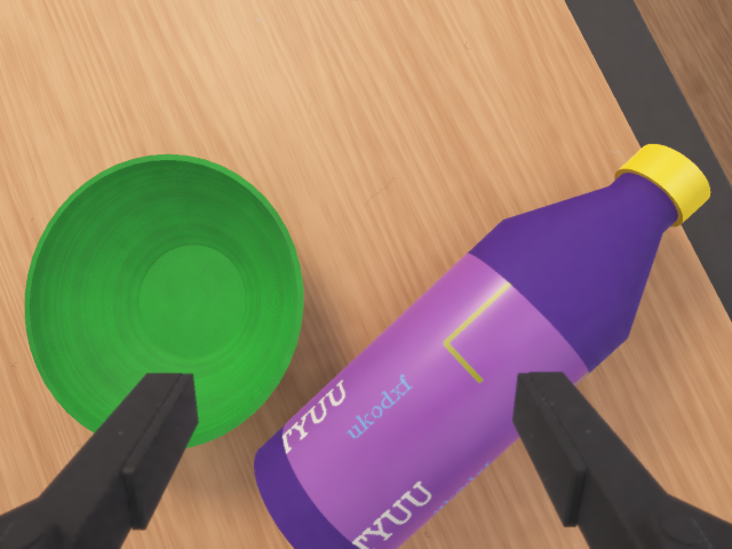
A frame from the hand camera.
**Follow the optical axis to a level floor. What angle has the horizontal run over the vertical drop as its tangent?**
roughly 8 deg

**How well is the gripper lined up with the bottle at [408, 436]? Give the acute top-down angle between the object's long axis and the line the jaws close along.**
roughly 43 deg

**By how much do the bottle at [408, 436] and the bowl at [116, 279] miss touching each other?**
roughly 1 cm

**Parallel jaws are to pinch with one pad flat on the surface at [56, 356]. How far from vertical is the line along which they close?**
roughly 53 deg

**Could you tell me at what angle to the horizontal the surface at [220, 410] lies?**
roughly 46 deg

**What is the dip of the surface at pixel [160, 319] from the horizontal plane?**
roughly 0 deg

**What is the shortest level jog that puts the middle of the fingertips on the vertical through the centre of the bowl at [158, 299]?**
roughly 10 cm

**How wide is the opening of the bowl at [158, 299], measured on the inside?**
roughly 12 cm

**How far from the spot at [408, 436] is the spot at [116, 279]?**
roughly 16 cm

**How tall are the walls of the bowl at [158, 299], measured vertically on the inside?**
roughly 3 cm

